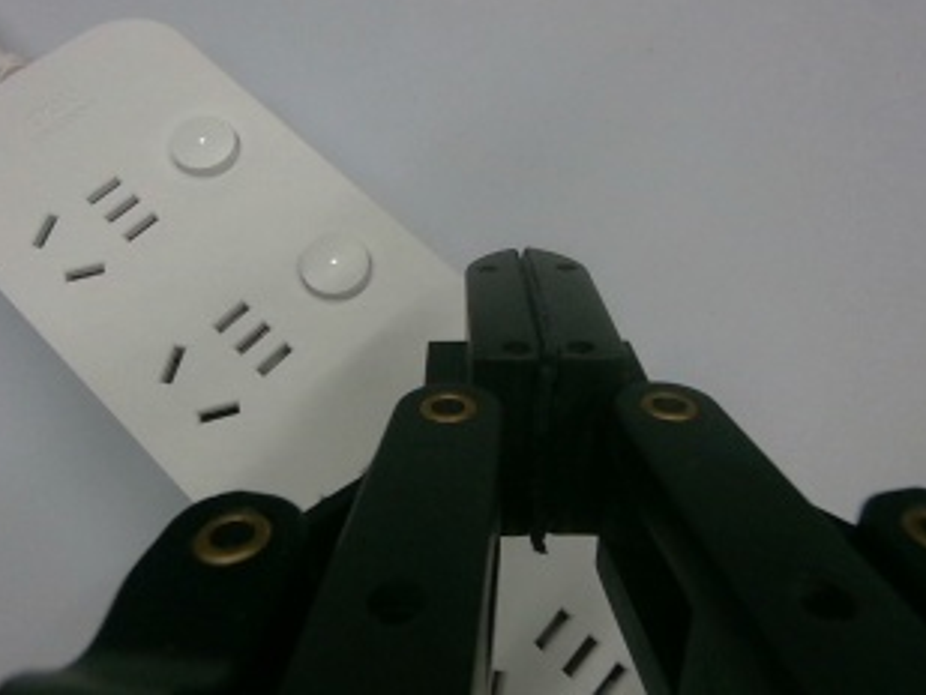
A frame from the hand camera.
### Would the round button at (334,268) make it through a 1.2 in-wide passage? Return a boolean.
True

